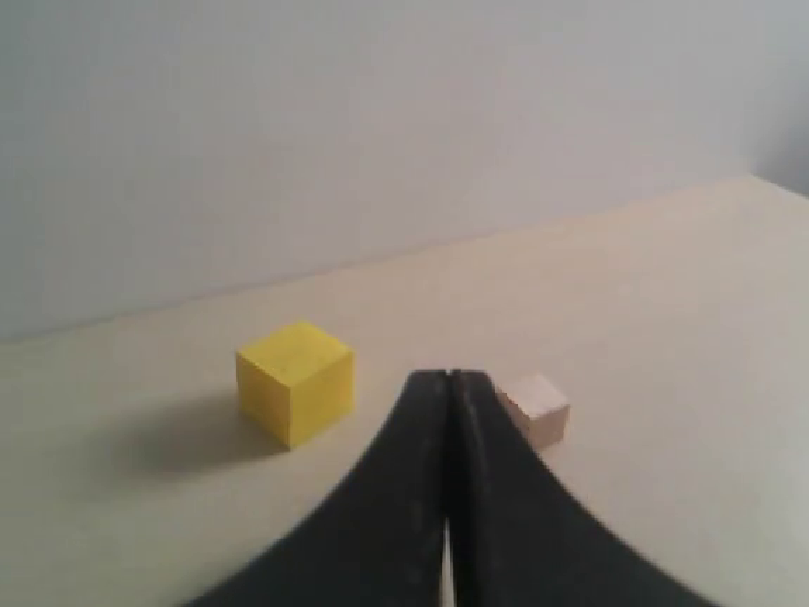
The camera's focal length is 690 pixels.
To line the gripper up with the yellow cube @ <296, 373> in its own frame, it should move 10.7 centimeters to the left and 18.5 centimeters down.
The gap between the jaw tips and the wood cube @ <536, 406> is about 39.7 centimeters.
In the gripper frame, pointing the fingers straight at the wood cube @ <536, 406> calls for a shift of 6.3 centimeters to the right and 21.8 centimeters down.
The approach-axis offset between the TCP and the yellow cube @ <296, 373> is 31.6 centimeters.
